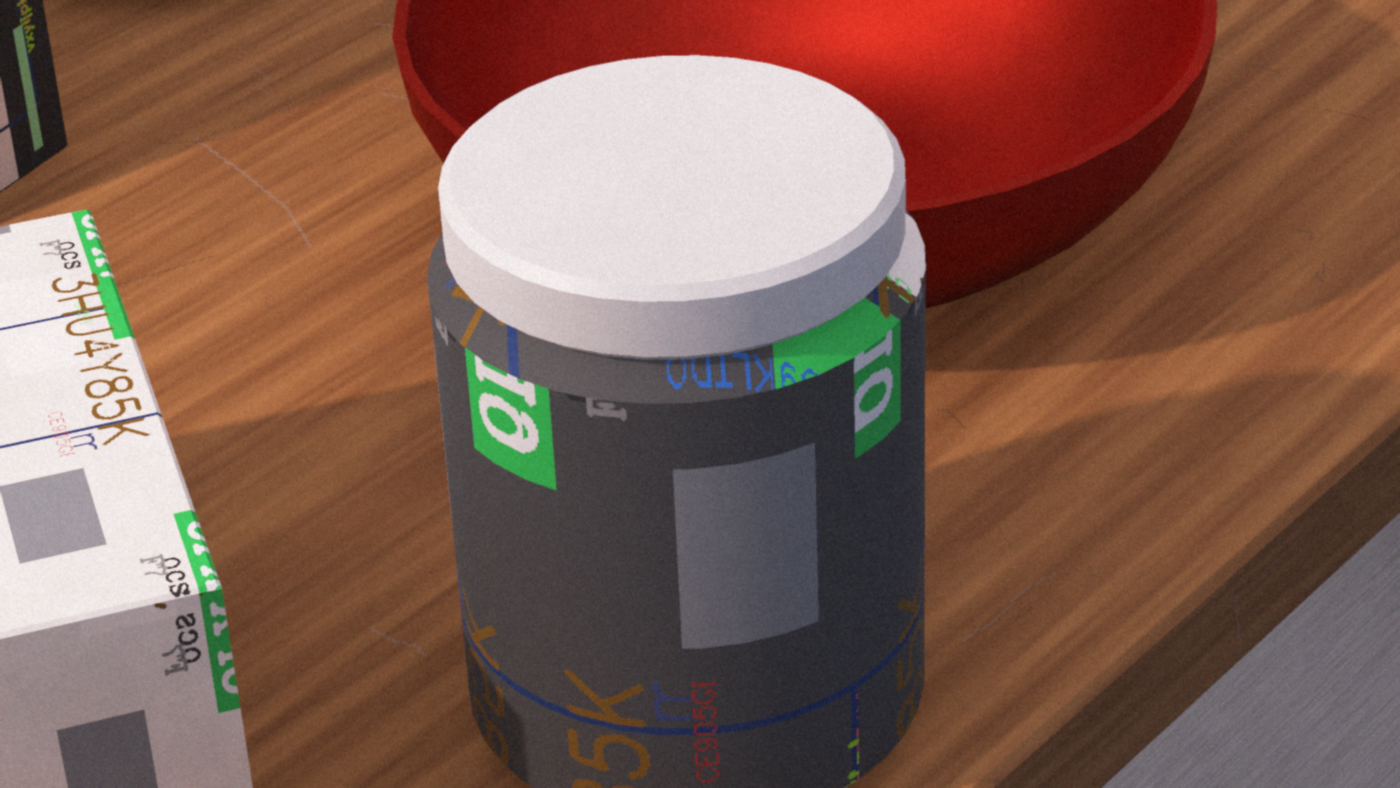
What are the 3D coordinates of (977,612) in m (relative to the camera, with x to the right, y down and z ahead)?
(0.056, 0.044, 0.650)

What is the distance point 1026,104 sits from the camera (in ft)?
2.603

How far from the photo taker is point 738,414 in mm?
541

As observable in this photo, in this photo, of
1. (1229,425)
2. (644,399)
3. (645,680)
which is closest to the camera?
(644,399)

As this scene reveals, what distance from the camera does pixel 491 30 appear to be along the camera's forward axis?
2.593ft

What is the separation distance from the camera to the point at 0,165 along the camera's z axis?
0.795 meters

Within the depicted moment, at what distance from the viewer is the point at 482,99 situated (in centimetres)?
77.7

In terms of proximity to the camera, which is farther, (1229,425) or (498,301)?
(1229,425)

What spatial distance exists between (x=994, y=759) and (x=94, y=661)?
17.2 centimetres

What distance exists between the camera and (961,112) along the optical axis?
80.2 centimetres

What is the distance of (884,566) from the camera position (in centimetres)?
58.0

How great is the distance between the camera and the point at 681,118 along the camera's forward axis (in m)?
0.576

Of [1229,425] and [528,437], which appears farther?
[1229,425]

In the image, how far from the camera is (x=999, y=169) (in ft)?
2.560

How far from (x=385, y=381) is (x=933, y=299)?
0.409ft

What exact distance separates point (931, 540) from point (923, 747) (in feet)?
0.213

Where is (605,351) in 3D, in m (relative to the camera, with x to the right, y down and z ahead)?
(-0.016, -0.007, 0.538)

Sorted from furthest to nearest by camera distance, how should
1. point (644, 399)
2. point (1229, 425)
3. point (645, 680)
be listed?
point (1229, 425) > point (645, 680) > point (644, 399)

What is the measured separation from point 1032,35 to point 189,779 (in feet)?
1.075

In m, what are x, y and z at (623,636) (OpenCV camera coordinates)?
(-0.013, 0.043, 0.568)

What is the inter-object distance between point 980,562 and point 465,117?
0.182 meters

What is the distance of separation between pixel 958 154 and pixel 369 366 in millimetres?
158
